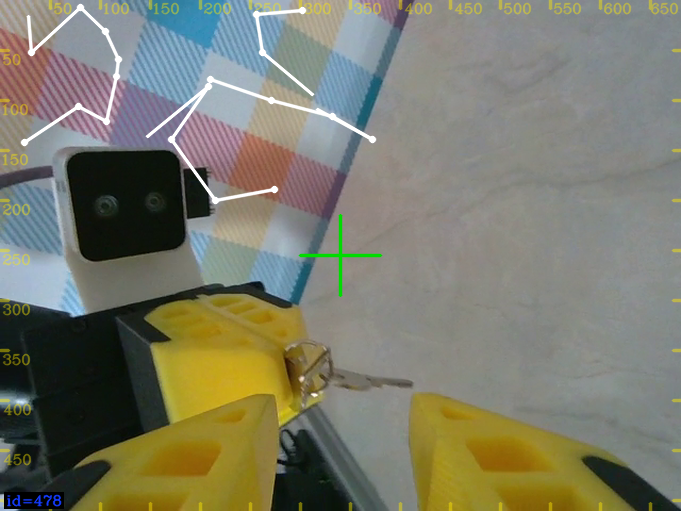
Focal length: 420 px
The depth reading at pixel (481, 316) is 38.7 centimetres.
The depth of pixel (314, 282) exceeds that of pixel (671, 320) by 41.4 centimetres.
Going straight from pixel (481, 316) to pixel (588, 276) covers 10.1 centimetres.
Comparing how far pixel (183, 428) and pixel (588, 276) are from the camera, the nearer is pixel (183, 428).
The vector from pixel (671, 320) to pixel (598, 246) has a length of 7.1 centimetres.
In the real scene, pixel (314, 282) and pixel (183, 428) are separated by 60.3 centimetres, point to point.
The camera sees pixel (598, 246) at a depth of 31.3 centimetres.
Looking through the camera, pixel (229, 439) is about 7.0 centimetres away.
